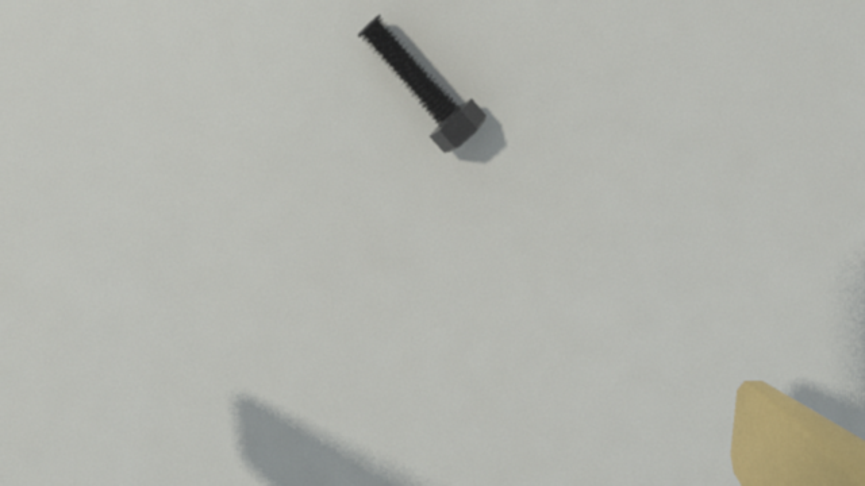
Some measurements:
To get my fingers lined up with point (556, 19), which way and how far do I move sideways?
Just about 2.9 centimetres right.
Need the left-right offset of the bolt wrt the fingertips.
It comes to 0.9 centimetres right.
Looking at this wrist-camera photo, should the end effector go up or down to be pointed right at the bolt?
Go up to aim at the bolt.
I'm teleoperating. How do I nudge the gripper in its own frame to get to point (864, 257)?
8.3 centimetres right, 1.4 centimetres up and 3.3 centimetres forward to reach point (864, 257).
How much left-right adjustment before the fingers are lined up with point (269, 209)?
Something like 1.8 centimetres left.
